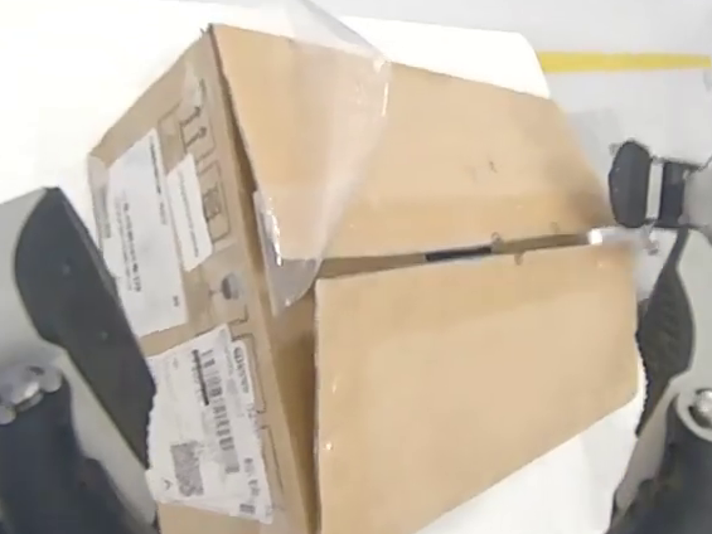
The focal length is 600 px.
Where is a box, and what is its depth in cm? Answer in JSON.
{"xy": [368, 302], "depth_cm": 25.8}
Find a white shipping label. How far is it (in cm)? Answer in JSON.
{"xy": [139, 205], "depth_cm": 32.5}
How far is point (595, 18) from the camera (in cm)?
303.9
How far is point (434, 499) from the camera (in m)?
0.27
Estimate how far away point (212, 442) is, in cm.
27.8
